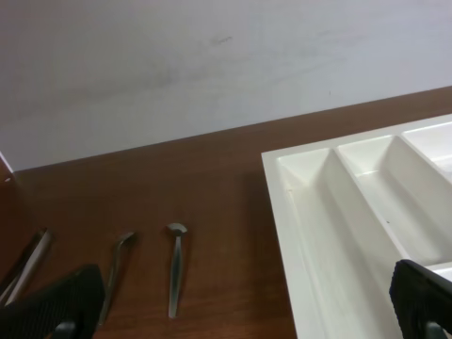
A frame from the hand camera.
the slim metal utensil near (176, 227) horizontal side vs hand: left
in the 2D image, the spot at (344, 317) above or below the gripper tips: below
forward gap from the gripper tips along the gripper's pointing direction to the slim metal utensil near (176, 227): 0.249 meters
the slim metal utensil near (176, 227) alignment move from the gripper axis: 0.094 meters to the left, then 0.166 meters down
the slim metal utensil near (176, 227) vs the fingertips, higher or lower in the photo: higher
